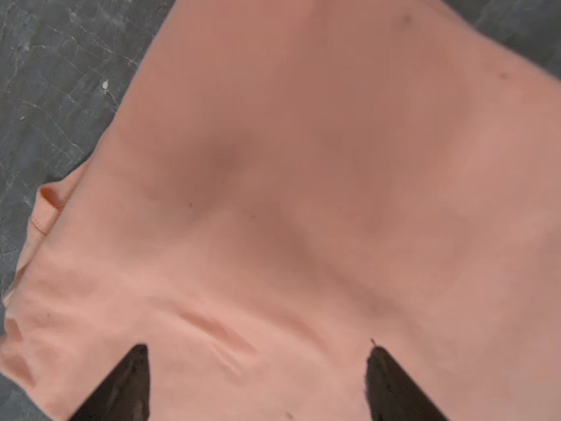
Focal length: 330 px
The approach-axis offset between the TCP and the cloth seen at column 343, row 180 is 6.8cm.
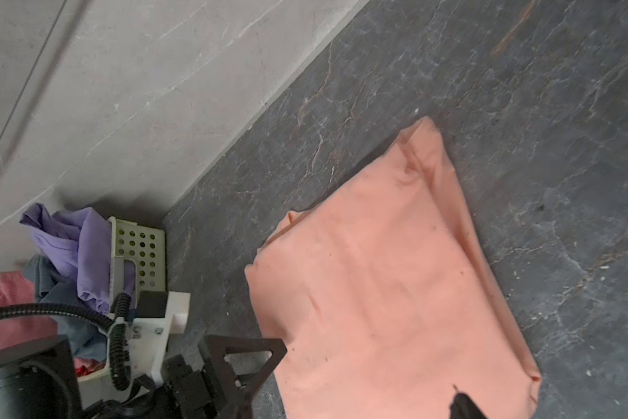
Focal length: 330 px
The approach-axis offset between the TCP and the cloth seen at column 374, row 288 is 18.9cm.
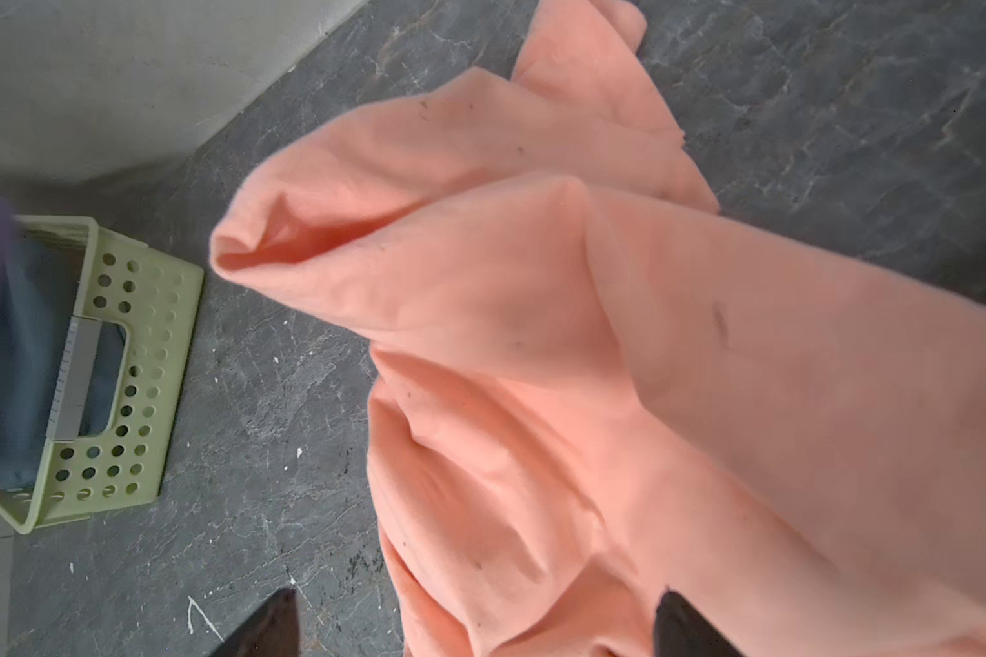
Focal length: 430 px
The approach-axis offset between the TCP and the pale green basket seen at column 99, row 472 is 19.8cm.
